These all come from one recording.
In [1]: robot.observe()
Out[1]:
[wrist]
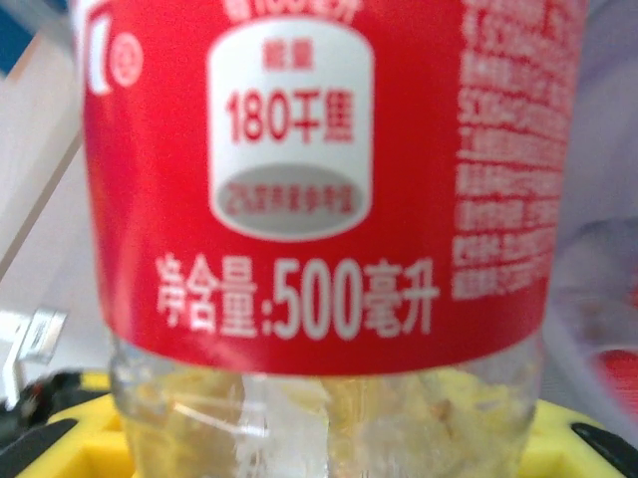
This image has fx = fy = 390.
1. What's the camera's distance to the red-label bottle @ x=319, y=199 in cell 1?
Looks like 2 in.
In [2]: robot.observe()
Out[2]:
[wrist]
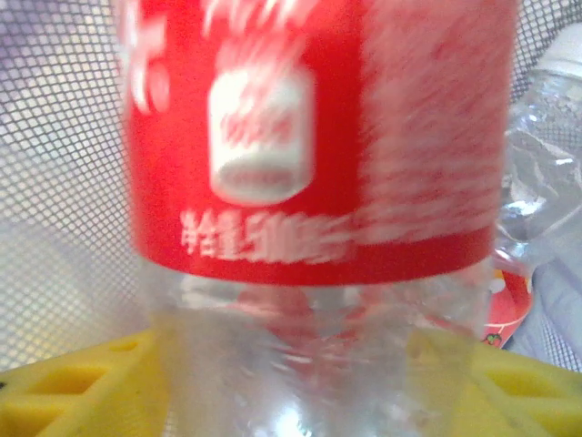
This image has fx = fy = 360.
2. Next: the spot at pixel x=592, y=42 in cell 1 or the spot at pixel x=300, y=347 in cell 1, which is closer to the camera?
The spot at pixel x=300, y=347 in cell 1 is nearer.
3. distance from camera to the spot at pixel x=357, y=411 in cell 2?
The camera is 3 in from the spot at pixel x=357, y=411 in cell 2.
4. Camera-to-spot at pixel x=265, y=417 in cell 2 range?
3 in or so.
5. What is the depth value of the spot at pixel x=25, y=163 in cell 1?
28 in.
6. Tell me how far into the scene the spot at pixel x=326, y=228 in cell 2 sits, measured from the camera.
Depth: 3 in.
